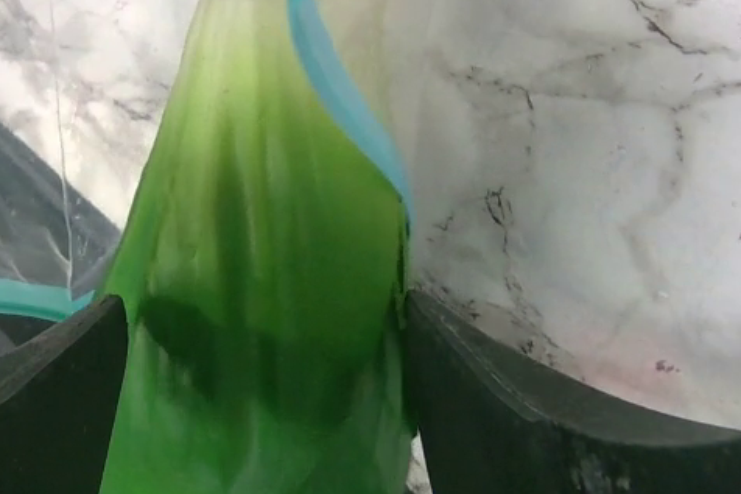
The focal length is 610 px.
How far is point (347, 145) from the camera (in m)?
0.144
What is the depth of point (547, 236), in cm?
19.6
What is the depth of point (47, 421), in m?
0.095
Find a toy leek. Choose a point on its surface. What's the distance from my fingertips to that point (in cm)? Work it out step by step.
Where the fingertips would meet: pixel (262, 307), depth ~ 14.9 cm
Toy leek: pixel (260, 444), depth ~ 14.7 cm
Forward = object depth - fingertip depth = 14.7 - 14.9 = -0.2 cm
Right of the fingertips ~ 0.0 cm
Down from the fingertips ~ 3.3 cm
Straight-line distance = sqrt(forward**2 + right**2 + down**2) = sqrt((-0.2)**2 + 0.0**2 + 3.3**2) = 3.3 cm
